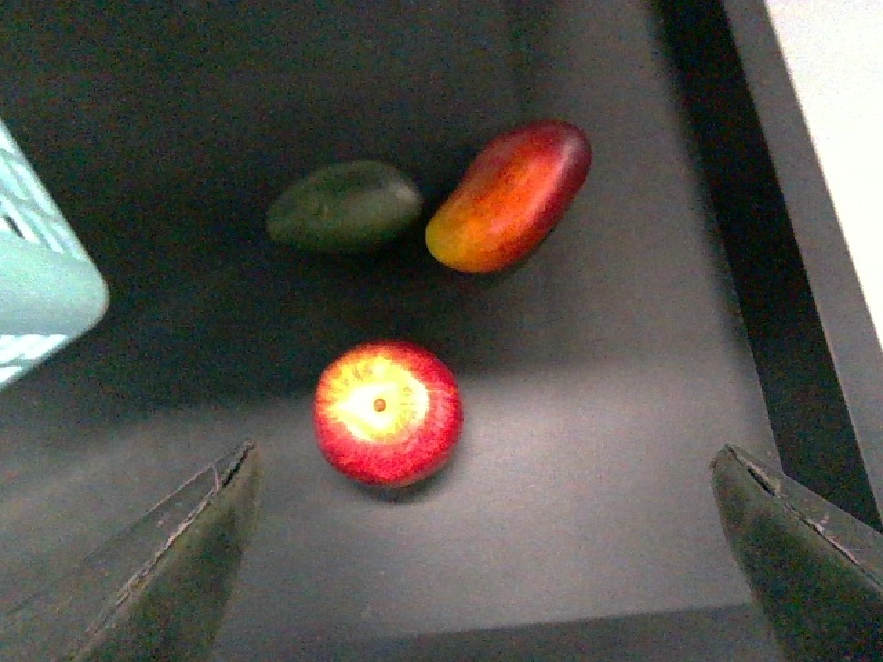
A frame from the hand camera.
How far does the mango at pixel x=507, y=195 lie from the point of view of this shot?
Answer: 32.8 centimetres.
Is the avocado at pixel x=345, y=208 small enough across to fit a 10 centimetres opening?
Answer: Yes.
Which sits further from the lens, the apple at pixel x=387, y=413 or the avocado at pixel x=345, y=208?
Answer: The avocado.
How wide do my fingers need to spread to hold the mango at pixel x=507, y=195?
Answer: 6.4 centimetres.
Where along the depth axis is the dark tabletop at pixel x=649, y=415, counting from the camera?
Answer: 33.7 centimetres.
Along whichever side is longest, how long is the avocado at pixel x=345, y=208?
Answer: 9.6 centimetres.
